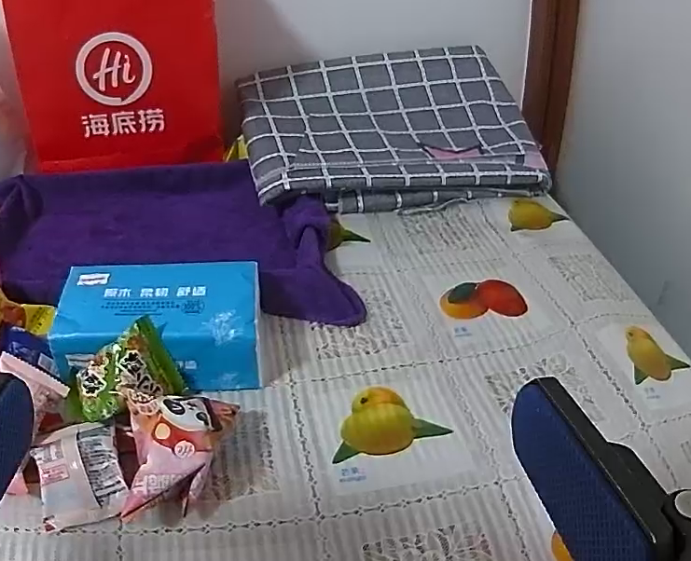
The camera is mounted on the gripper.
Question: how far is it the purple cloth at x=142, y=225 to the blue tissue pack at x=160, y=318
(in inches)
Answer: About 8.5 in

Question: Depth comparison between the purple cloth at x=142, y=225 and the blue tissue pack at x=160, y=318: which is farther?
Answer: The purple cloth

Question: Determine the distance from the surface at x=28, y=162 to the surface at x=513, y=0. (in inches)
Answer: About 26.8 in

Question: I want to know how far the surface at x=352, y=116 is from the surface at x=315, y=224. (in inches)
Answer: About 8.1 in

